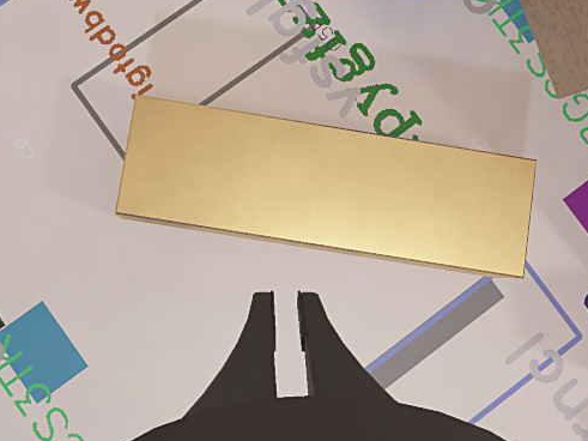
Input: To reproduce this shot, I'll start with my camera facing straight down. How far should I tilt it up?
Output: about 8 degrees
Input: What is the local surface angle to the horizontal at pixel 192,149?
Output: about 0 degrees
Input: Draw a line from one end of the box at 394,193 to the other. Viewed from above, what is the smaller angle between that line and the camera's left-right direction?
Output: about 9 degrees
